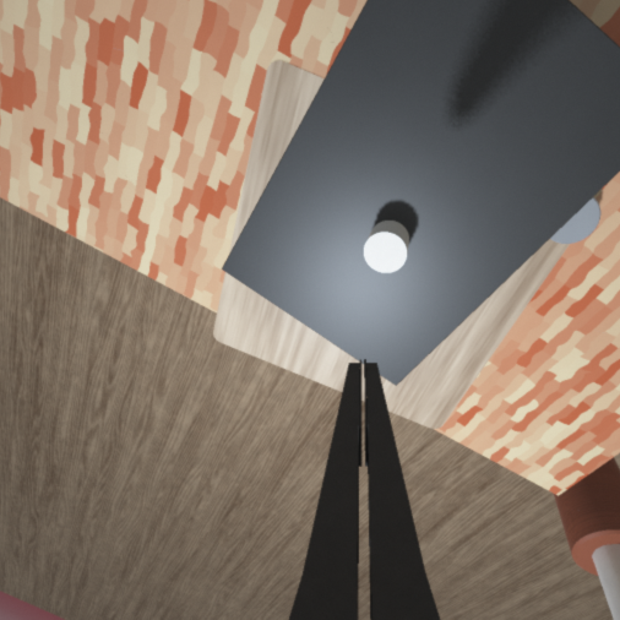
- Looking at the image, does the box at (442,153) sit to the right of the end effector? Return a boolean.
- True
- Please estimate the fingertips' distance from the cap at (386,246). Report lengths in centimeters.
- 11.1cm.
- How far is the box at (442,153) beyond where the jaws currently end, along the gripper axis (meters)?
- 0.126m.
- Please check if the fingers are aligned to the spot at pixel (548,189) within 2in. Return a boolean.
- False
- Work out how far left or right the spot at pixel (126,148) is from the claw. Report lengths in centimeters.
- 20.2cm to the left.
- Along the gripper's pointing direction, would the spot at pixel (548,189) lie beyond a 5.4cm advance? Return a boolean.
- True
